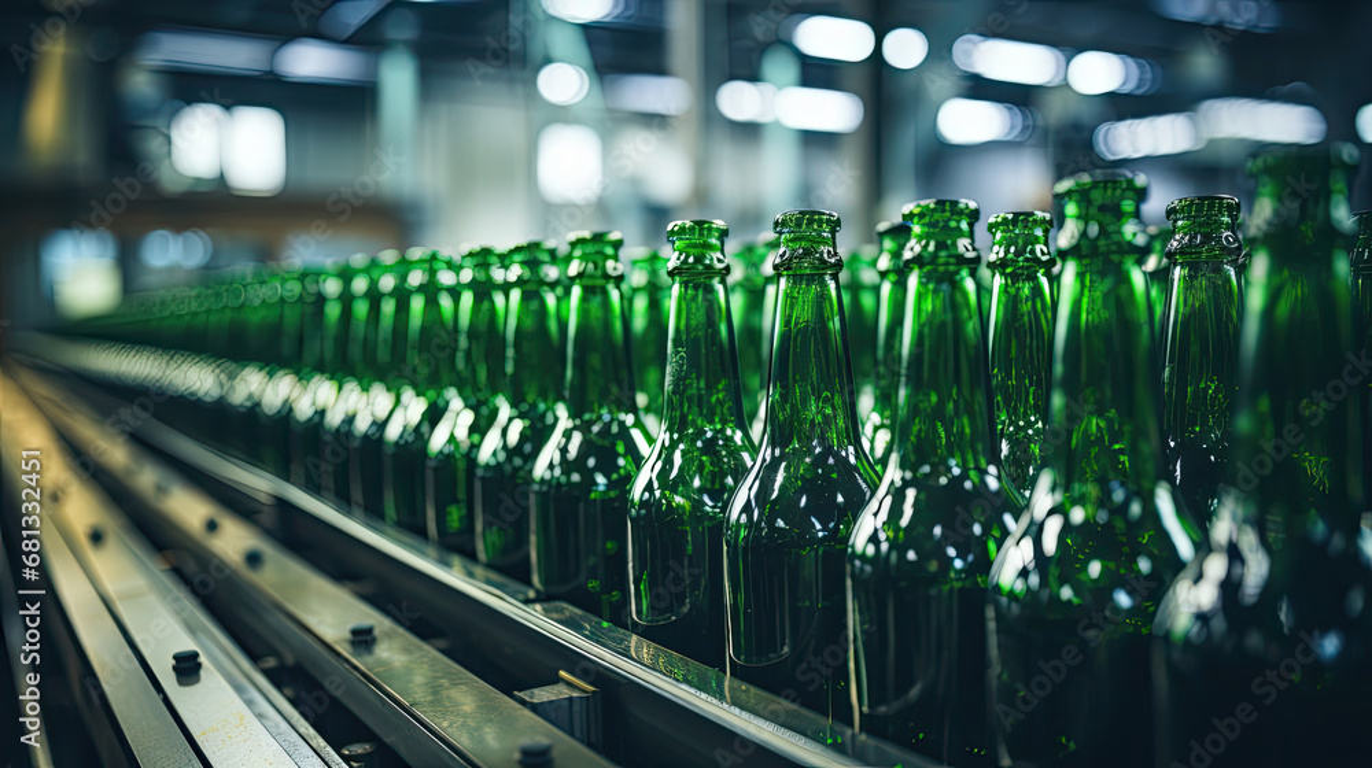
The bottle neck at pixel (1105, 376) — depth?
=> The bottle neck at pixel (1105, 376) sits about 44.1 cm away.
Who is nearer to the camera, the green glass bottle at pixel (799, 487) or the bottle mouth at pixel (1103, 183)?
=> That's the bottle mouth.
Give me the depth of pixel (1091, 502).
=> 44.7 cm, roughly.
